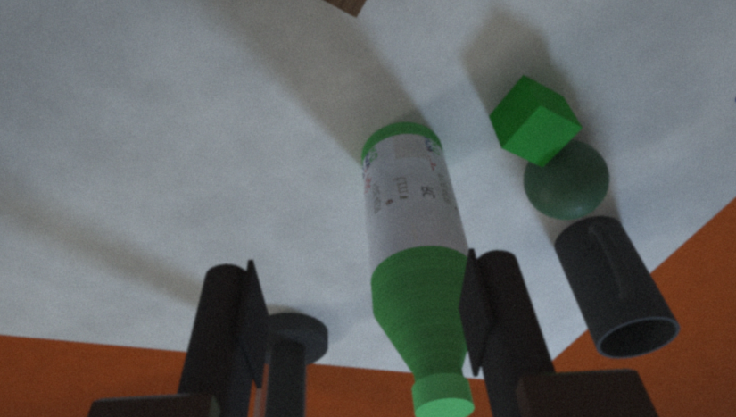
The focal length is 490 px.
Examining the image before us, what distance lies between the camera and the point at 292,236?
0.453 metres

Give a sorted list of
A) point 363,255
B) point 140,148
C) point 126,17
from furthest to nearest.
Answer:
point 363,255, point 140,148, point 126,17

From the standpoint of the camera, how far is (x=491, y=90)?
355 mm

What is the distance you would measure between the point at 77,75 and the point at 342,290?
0.305 metres

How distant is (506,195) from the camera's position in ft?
1.417

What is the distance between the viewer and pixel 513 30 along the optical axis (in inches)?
12.76

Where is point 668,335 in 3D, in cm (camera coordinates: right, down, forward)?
(25.0, 10.5, 41.0)

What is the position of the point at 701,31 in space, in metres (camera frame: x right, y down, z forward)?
(0.225, -0.119, 0.332)

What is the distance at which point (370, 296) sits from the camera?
0.528 meters

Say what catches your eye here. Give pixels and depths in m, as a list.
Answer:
- ball (568, 182): 0.350 m
- bottle (417, 263): 0.276 m
- block (533, 121): 0.329 m
- mug (606, 294): 0.407 m

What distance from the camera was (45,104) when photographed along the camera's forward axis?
1.126 feet

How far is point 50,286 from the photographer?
1.588 feet

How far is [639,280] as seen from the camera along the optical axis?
1.329ft

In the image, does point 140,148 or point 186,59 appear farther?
point 140,148

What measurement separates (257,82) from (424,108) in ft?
0.394

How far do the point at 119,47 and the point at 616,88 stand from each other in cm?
34.3

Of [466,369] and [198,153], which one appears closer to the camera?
[198,153]

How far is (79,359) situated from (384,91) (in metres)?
1.930
